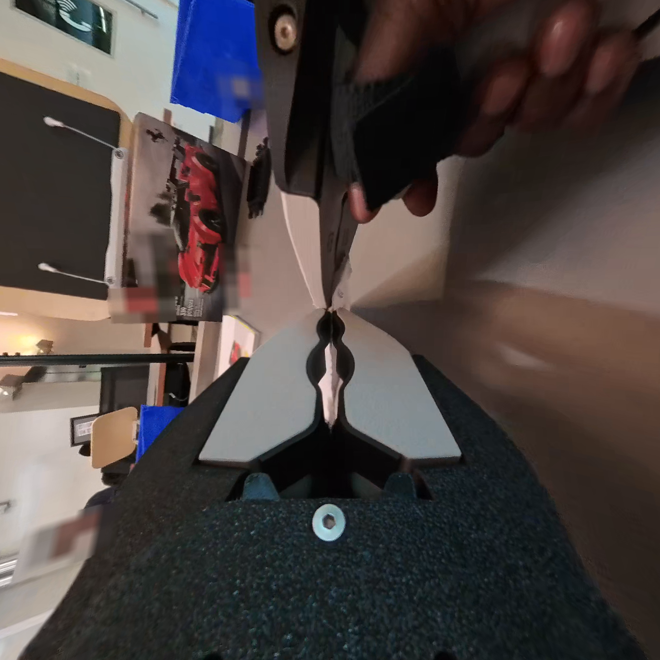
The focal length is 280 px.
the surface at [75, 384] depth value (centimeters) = 447.0
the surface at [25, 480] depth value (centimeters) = 378.9
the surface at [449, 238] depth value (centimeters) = 14.2
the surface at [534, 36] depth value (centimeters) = 6.6
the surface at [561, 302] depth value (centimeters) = 10.4
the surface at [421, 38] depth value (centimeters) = 6.4
